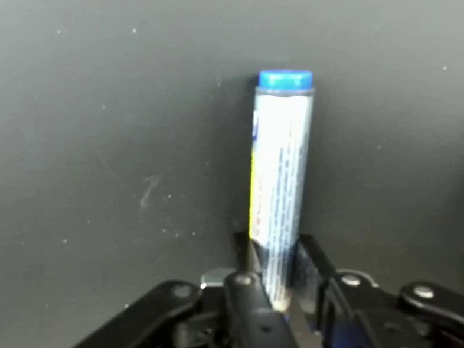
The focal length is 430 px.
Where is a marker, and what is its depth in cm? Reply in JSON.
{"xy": [285, 90], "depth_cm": 14.0}
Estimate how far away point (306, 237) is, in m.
0.163
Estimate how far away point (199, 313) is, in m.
0.120
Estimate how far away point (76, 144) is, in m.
0.165
